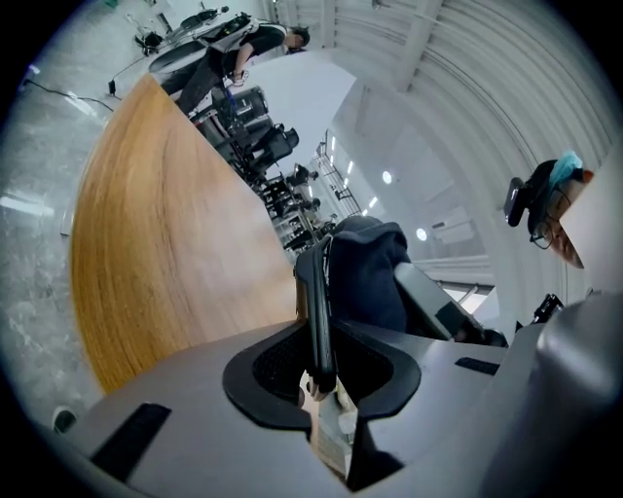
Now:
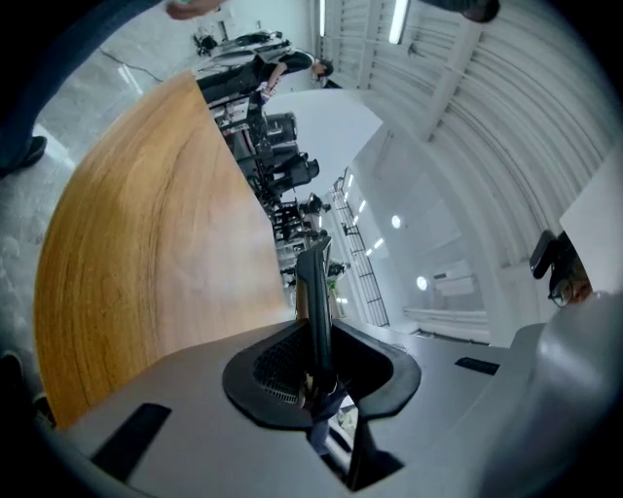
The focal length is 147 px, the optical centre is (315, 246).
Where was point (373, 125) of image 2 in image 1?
[346, 83]
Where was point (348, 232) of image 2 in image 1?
[340, 197]
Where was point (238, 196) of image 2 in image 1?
[226, 183]
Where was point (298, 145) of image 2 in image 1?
[271, 118]
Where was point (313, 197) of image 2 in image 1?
[299, 168]
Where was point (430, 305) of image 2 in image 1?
[433, 255]
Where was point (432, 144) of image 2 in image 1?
[411, 94]
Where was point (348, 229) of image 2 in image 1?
[339, 193]
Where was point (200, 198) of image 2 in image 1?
[193, 192]
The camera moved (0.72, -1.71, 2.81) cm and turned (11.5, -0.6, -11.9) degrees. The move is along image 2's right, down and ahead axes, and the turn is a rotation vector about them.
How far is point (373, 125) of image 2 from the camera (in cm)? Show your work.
In image 1: (346, 83)
Lens distortion: too large to triangulate
Depth ≈ 301.4 cm
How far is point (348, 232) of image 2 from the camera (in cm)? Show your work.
In image 1: (340, 197)
Lens distortion: small
Corrected for the turn = (340, 197) rotated by (-11.5, 0.6, 11.9) degrees = (347, 234)
Disparity in y = 234 − 232 = 2 px, too small to triangulate
Depth ≈ 686.7 cm
